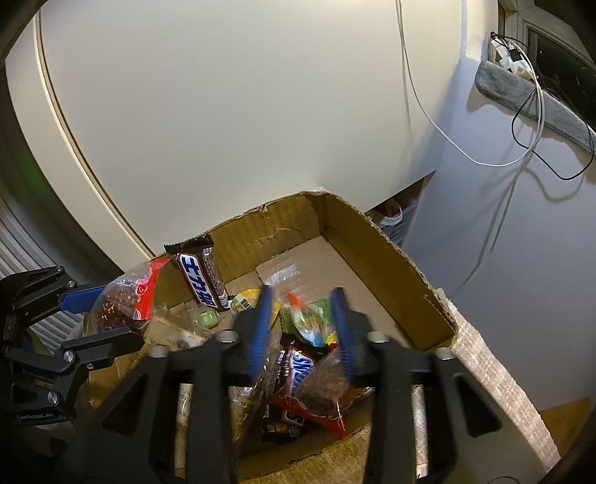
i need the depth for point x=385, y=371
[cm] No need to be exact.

~6 centimeters

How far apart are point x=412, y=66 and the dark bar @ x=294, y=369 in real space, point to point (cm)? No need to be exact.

~41 centimeters

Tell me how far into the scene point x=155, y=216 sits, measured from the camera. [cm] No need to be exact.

~21 centimeters

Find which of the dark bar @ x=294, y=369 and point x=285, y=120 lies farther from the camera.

point x=285, y=120

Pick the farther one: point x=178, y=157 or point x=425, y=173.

point x=425, y=173

